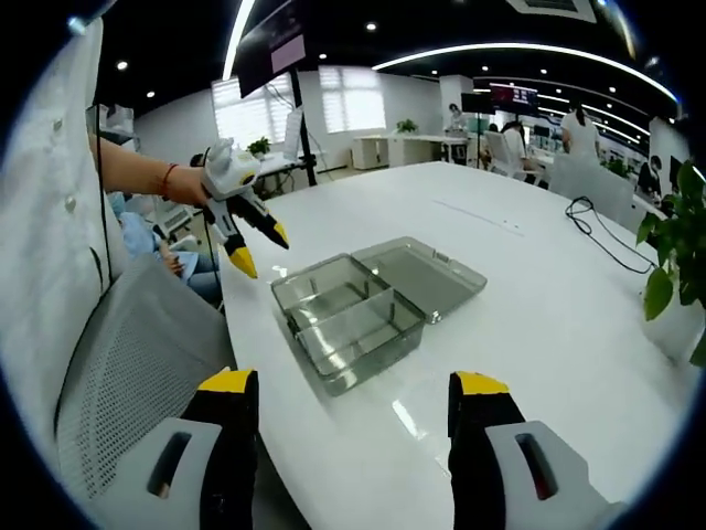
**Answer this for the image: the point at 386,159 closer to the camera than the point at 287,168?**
No.

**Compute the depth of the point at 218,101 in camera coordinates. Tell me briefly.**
Looking through the camera, the point at 218,101 is about 324cm away.

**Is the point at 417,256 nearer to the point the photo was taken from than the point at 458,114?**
Yes.

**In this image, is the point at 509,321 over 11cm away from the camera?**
Yes.

